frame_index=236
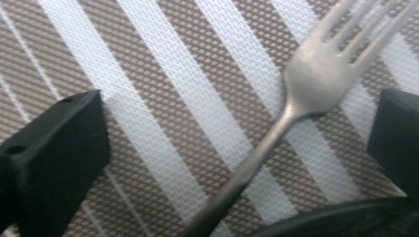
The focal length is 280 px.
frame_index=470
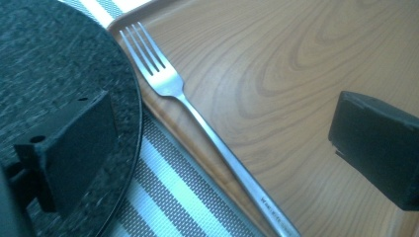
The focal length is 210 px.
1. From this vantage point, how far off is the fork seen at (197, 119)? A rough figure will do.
about 15 cm
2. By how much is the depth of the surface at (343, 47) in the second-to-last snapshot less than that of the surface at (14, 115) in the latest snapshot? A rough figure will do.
3 cm
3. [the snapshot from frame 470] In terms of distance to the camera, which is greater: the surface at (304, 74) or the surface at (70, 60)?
the surface at (304, 74)
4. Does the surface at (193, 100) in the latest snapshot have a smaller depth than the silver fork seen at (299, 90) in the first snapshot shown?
no
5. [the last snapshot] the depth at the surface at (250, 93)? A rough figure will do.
about 17 cm
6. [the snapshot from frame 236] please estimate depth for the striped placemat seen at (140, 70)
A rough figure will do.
about 10 cm
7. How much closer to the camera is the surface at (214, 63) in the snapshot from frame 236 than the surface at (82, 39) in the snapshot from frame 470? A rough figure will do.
5 cm
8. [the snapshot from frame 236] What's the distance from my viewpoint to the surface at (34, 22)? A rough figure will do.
about 10 cm
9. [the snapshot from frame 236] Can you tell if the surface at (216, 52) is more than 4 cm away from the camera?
yes
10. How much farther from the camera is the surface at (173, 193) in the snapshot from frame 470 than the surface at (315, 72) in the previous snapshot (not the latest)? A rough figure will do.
4 cm
